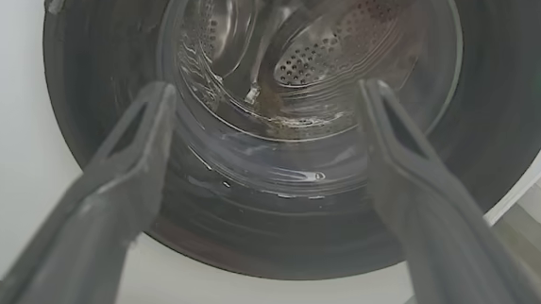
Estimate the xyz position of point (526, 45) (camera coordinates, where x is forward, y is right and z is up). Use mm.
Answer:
(419, 237, 97)

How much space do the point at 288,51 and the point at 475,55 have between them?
7.54 inches

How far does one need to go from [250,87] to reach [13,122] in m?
0.255

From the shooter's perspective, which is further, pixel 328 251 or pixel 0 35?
pixel 328 251

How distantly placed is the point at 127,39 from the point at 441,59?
31.2 centimetres

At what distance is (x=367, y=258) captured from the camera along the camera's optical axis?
22.01 inches

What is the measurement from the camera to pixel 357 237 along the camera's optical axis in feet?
1.808

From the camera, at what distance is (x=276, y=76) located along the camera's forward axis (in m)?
0.526

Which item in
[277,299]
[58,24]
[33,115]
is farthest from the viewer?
[277,299]

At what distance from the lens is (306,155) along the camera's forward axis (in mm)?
580

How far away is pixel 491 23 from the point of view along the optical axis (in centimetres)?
41.7

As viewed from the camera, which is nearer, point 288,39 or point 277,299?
point 288,39

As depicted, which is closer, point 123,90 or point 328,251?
point 123,90

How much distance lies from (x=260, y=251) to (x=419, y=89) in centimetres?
25.4

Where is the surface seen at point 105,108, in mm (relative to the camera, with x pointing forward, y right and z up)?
(456, -161, 43)

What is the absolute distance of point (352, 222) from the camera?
54.7 centimetres

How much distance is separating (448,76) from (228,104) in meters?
0.243

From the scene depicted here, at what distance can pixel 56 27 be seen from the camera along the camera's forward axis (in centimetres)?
40.2

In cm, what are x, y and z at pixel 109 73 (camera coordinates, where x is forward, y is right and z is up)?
(43.9, -15.4, 7.5)

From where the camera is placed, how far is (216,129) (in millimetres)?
553

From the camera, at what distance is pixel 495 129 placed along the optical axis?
473mm

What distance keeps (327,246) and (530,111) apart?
0.852 ft

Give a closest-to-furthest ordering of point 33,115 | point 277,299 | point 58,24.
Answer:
1. point 58,24
2. point 33,115
3. point 277,299
